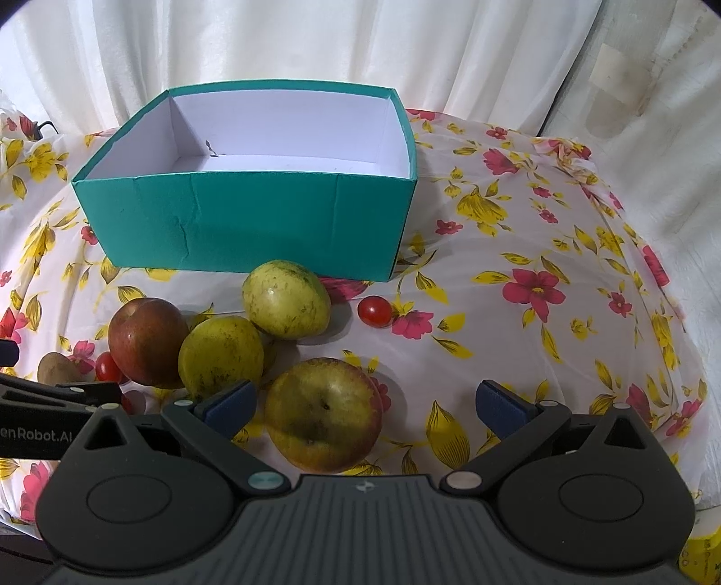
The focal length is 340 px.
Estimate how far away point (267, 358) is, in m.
0.244
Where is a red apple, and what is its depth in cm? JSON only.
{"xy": [147, 342], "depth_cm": 18.5}
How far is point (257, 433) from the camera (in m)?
0.209
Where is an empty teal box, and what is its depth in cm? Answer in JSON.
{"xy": [253, 225], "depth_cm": 23.8}
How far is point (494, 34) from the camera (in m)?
0.392
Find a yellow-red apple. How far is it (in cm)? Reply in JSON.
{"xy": [322, 414], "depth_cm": 17.3}
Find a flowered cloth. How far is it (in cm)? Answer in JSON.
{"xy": [563, 293], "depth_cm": 32.7}
